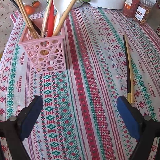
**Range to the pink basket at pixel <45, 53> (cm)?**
16.8 cm

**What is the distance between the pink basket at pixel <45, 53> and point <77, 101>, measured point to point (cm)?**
10.8 cm

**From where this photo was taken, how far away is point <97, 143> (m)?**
0.161 m

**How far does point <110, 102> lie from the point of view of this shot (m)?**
0.198 m

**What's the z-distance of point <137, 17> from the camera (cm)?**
31.3 cm

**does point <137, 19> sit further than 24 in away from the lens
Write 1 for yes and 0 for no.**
0

